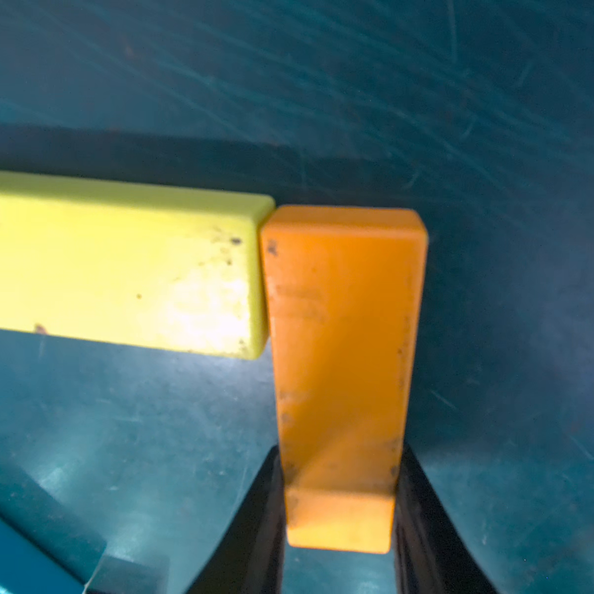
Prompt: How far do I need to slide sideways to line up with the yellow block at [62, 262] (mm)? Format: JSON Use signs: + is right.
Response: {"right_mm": -51}

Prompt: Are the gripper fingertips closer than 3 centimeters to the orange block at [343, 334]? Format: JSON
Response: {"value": false}

